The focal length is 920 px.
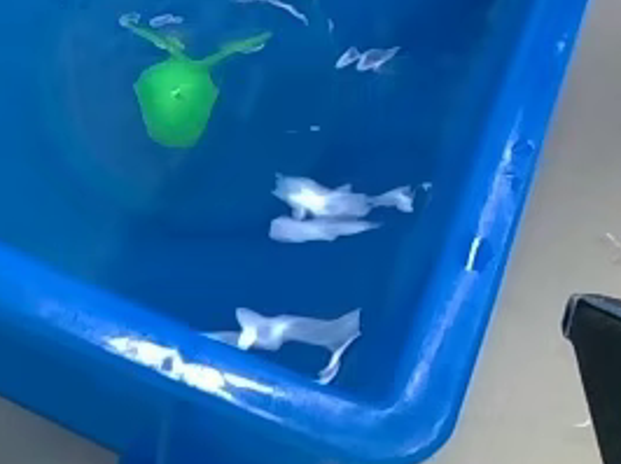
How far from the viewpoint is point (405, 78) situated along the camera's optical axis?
237mm

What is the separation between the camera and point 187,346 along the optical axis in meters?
0.124

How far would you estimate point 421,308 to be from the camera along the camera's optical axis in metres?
0.140

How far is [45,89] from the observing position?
0.208 meters

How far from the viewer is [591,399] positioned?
0.099 metres

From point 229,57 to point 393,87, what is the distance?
4.2cm

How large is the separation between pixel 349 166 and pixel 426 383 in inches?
3.78

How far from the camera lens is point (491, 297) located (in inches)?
5.50

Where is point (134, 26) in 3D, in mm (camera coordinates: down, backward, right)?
(-49, -221, -43)

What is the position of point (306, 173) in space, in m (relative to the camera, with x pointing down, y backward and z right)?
(-0.013, -0.212, -0.001)

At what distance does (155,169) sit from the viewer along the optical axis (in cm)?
20.4

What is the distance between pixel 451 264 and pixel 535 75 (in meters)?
0.044

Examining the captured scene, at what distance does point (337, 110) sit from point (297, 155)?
0.017 meters

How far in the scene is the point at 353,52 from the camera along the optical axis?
235mm

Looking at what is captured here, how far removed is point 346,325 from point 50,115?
82mm

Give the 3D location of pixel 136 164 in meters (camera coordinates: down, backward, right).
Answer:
(-0.015, -0.203, -0.039)

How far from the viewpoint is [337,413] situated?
123 millimetres
